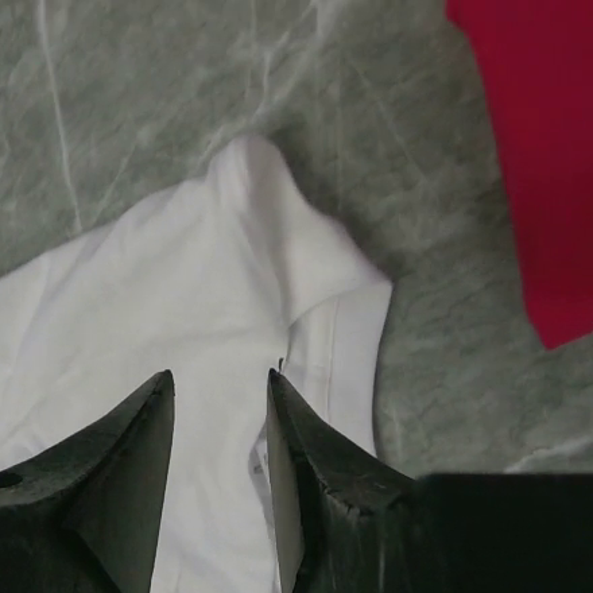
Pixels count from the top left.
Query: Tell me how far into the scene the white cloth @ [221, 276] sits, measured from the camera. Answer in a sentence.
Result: The white cloth has a depth from the camera of 20.8 centimetres.
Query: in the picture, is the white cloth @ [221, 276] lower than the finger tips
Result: No.
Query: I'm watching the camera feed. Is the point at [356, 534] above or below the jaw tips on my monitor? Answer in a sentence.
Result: The point at [356, 534] appears below the jaw tips in the photo.
